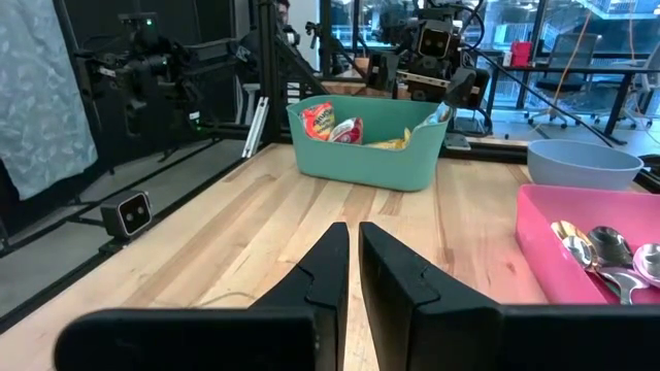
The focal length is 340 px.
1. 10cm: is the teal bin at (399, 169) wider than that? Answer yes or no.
yes
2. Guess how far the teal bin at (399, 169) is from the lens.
21.2in, roughly.
